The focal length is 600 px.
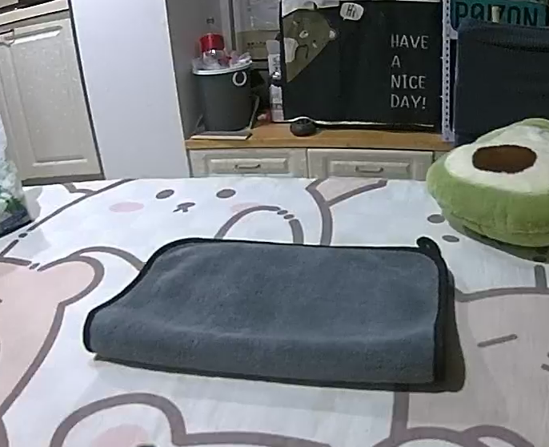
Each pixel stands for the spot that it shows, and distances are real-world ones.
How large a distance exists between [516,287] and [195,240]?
0.33 m

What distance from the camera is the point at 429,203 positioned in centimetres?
66.7

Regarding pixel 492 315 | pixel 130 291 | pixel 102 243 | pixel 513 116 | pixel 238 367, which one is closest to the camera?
pixel 238 367

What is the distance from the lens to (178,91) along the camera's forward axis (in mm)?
2322

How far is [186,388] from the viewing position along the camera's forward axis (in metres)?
0.44

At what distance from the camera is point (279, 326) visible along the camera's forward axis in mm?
478

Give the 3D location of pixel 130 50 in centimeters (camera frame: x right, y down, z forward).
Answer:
(-58.6, -69.8, 227.7)

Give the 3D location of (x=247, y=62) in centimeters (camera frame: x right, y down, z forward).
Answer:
(-12.0, -65.7, 236.7)

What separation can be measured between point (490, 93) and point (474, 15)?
88.2cm

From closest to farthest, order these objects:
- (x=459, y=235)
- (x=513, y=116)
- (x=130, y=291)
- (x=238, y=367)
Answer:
(x=238, y=367) → (x=130, y=291) → (x=459, y=235) → (x=513, y=116)

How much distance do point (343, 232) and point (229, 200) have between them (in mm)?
162

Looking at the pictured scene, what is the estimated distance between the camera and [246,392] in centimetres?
43.3

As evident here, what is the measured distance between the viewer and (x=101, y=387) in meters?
0.46

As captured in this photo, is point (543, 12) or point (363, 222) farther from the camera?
point (543, 12)

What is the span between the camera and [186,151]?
2437 millimetres

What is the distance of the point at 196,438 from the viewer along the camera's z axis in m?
0.40

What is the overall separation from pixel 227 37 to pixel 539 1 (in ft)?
4.36

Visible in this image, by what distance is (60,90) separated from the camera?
2.47 metres

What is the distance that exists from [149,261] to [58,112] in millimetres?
2176

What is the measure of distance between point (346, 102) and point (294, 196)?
5.352 ft

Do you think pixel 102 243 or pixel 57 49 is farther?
pixel 57 49

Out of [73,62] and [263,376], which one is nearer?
[263,376]

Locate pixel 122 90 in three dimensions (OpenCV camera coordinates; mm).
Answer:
(-633, -558, 2369)
